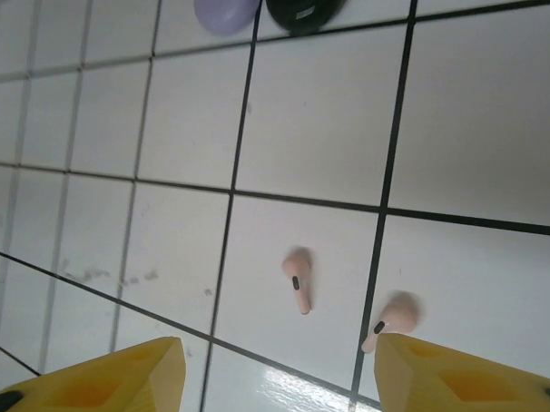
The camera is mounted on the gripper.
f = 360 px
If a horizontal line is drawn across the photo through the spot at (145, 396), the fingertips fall above it.
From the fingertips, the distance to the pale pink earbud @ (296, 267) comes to 11.2 cm.
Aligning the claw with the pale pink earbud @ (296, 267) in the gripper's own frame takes 1.2 cm to the right and 4.2 cm down.
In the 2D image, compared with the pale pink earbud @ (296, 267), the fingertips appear lower.
